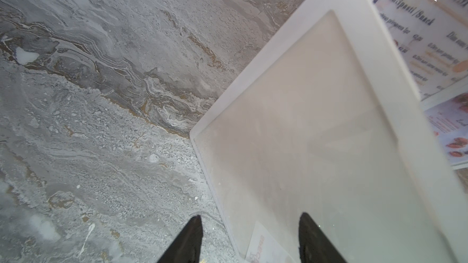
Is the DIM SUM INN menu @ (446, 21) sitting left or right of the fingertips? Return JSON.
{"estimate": "right"}
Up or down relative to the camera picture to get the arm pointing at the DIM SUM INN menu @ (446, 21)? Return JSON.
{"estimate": "up"}
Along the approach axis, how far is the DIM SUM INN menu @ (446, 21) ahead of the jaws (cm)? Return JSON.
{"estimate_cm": 9.5}
